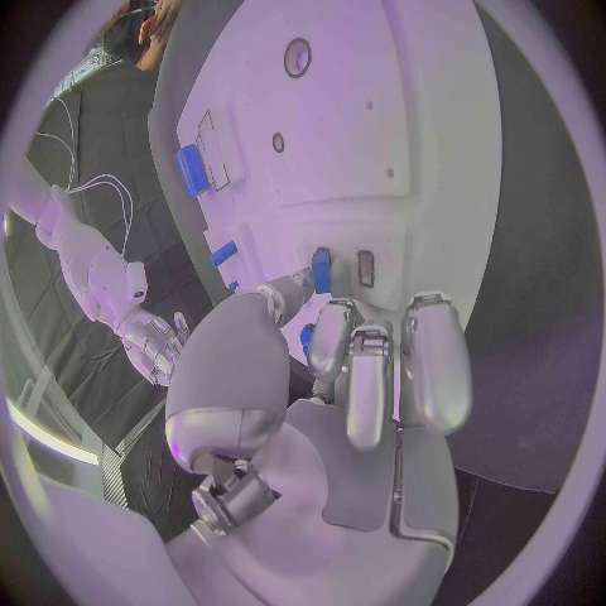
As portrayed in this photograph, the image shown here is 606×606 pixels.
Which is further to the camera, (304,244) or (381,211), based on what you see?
(304,244)

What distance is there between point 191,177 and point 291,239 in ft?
0.57

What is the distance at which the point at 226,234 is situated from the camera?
0.23m

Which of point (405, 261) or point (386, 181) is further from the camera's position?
point (405, 261)

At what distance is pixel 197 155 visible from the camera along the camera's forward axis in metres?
0.18

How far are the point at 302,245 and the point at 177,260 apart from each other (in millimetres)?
1124

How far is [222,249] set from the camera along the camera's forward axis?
0.683ft

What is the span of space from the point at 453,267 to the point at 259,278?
0.22 metres

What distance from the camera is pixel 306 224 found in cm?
13.5

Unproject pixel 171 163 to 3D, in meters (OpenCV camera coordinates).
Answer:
(-0.329, -0.277, 0.286)

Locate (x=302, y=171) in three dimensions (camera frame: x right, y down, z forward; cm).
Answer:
(-0.3, -7.7, 10.8)

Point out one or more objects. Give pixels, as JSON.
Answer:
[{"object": "board", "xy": [417, 114]}]

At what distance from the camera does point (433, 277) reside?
91 millimetres

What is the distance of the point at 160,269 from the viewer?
2.657ft

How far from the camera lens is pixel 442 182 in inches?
2.50

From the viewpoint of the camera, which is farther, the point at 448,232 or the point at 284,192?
the point at 284,192

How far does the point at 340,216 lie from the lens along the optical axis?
0.12 meters

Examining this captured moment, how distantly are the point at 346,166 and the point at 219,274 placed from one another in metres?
0.39
